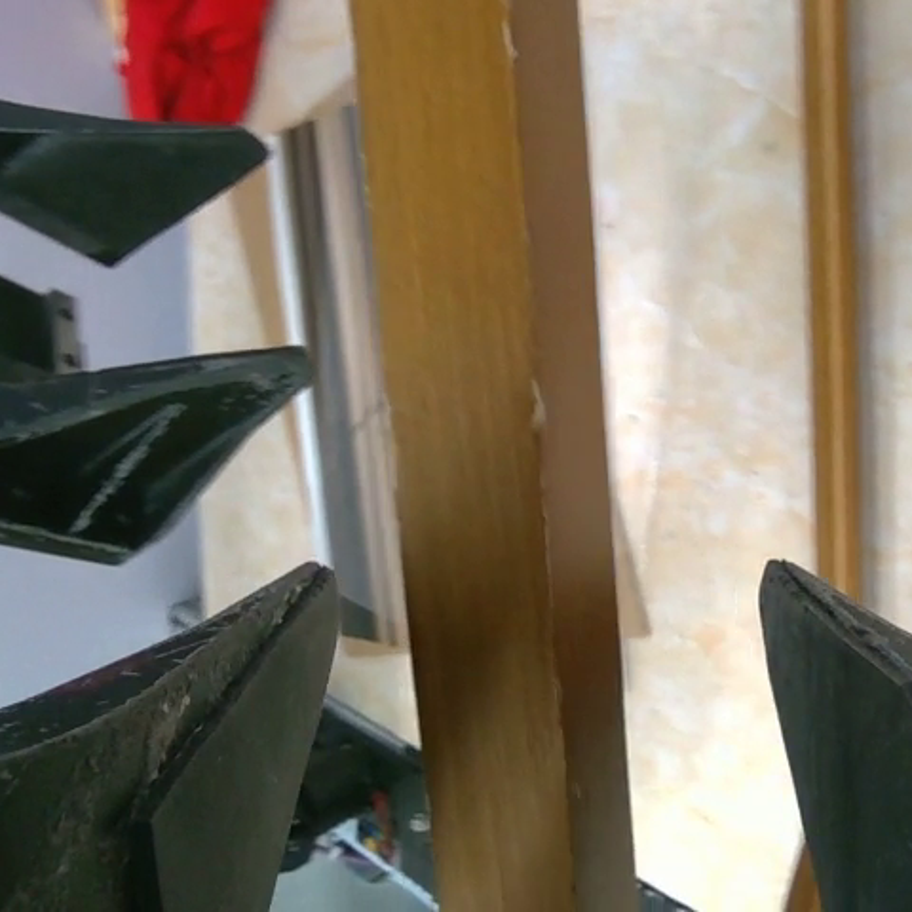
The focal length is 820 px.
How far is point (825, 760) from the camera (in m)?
0.113
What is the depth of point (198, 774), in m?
0.090
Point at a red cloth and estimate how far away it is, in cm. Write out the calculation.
Location: (192, 42)
Edge pixels: (122, 61), (259, 61)
Apparent size = 259 − 122 = 137 px
True size ≈ 10.7 cm
Depth = focal length × true size / apparent size = 820 × 10.7 / 137 = 64.0 cm
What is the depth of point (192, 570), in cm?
86.4
